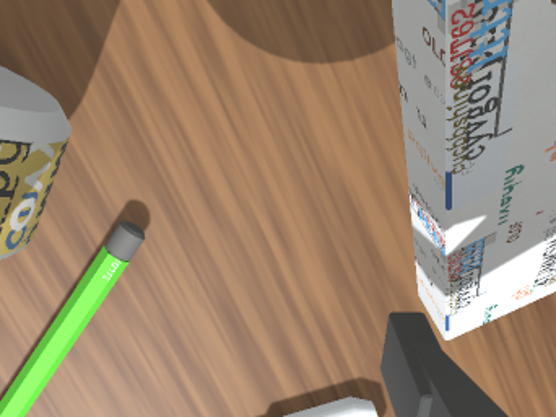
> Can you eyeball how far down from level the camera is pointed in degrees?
75
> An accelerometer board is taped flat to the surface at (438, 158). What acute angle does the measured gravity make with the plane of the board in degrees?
1
